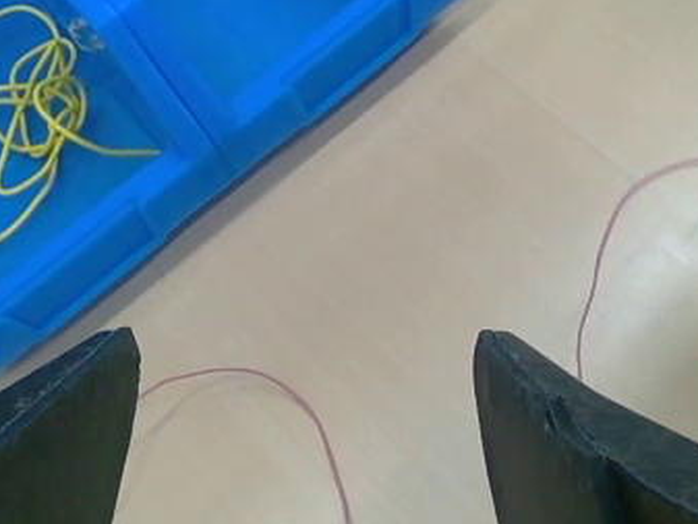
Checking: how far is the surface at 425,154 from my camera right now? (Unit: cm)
It's about 38.6cm away.
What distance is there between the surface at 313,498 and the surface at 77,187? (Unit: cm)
Approximately 19.4cm.
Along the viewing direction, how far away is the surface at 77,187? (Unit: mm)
402mm from the camera.
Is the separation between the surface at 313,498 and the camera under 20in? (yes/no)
yes
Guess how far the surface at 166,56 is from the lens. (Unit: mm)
I'd say 314mm.
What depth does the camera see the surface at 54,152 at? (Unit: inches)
Roughly 15.8in.
